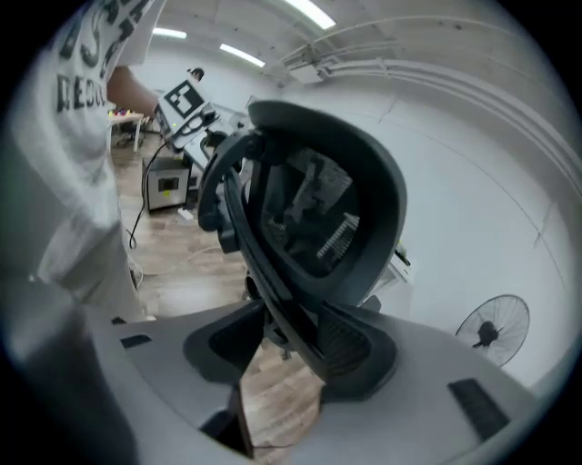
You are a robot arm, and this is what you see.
**What's the range from the camera to the point at 215,235?**
1.26 metres

**What's the range from the camera to the point at 376,135?**
1.59 metres

**What's the range from the camera to the point at 374,291?**
1.57 metres

**What's the range from the camera to the point at 234,297?**
0.90 metres

**What's the range from the camera to the point at 364,127?**
1.72 metres

**What's the range from the camera to the point at 395,141?**
1.39 metres

**What's the camera depth reading for the point at 172,198?**
1.10 metres

**How far does the point at 374,291 sit from the point at 364,127?**
2.46 metres

